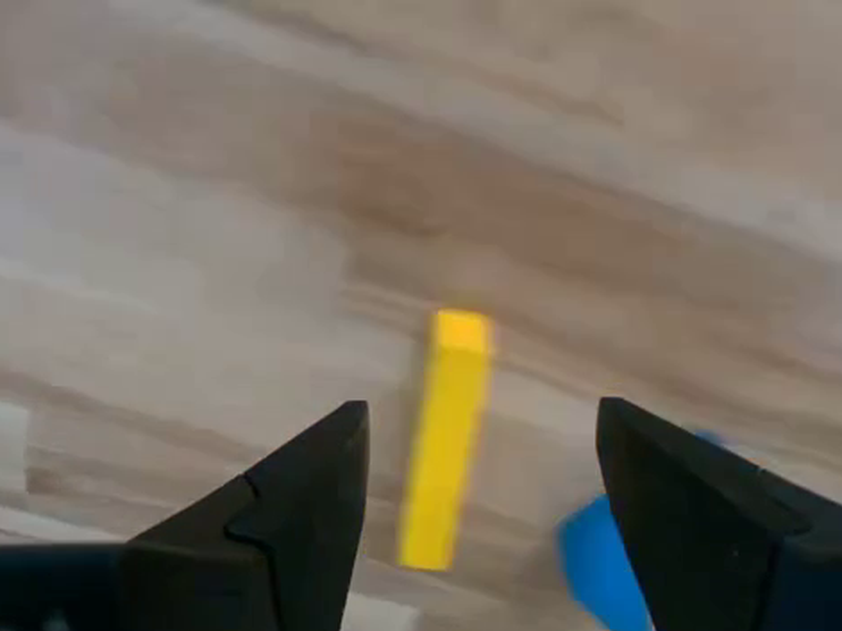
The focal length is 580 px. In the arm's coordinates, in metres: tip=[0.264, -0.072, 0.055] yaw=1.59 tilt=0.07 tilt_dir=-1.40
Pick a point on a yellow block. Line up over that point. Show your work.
Yellow block: at (446, 431)
Where the gripper would land: (485, 317)
Error right in the image ≈ -0.010 m
Error up in the image ≈ -0.029 m
Image right, in the arm's axes = (cos(yaw), sin(yaw)) = (cos(1.59), sin(1.59)) = (-0.019, 1.000)
Image up, in the arm's axes = (-sin(yaw), cos(yaw)) = (-1.000, -0.019)
Move = error right * image right + error up * image up = -0.010 * (-0.019, 1.000) + (-0.029) * (-1.000, -0.019) = (0.029, -0.009) m
Target = tip + move = (0.264, -0.072) + (0.029, -0.009) = (0.293, -0.081) m
Distance to move = sqrt(0.029^2 + (-0.009)^2) = 0.030 m
Lined up to begin with (within 0.02 m)? 0.030 >= 0.02, so no
